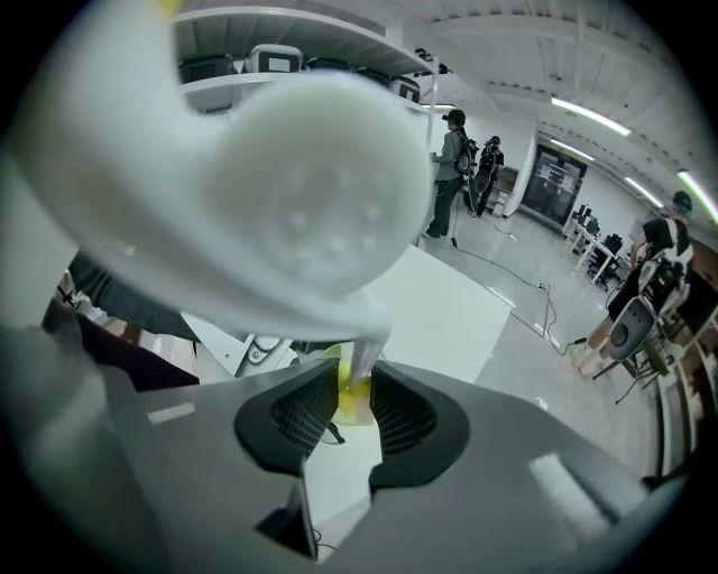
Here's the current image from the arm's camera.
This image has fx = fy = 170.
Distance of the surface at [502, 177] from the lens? That's 2.93 meters.
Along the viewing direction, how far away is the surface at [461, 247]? The camera is 2.16 meters from the surface at [461, 247].
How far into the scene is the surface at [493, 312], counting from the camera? That's 0.33 meters.
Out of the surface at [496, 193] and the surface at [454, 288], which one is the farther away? The farther one is the surface at [496, 193].
